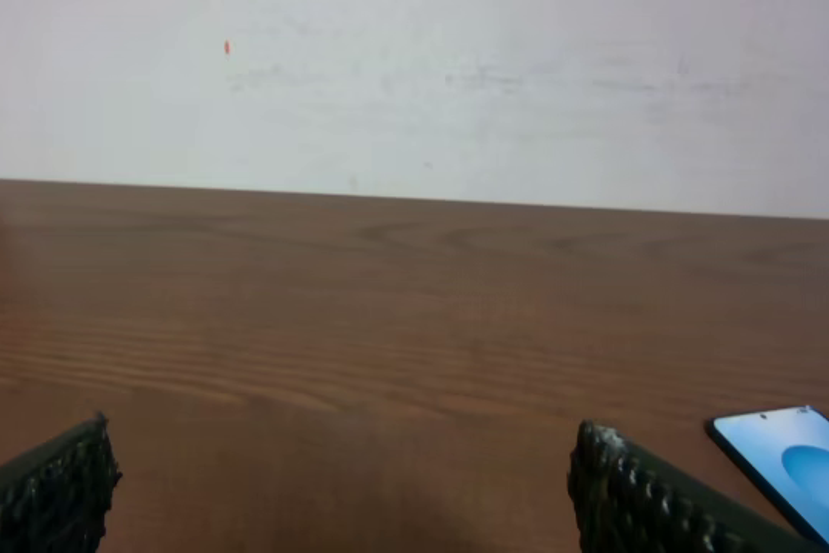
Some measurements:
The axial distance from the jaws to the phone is 0.148 m.
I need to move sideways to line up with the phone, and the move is 0.252 m to the right.
